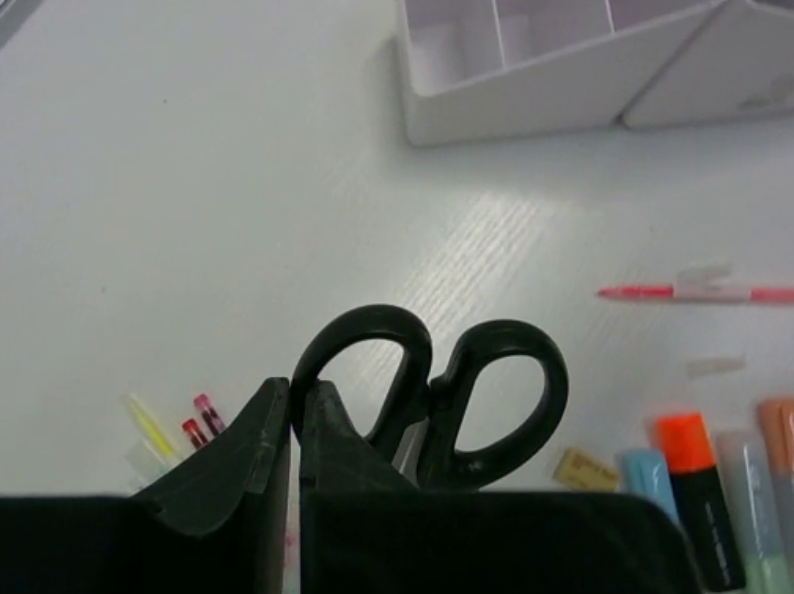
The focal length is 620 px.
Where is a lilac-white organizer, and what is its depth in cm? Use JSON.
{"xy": [529, 36], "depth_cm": 41.9}
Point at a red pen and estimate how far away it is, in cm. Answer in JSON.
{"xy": [686, 291], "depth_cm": 39.1}
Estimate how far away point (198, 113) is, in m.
0.433
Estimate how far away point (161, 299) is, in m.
0.413
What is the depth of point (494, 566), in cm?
3.3
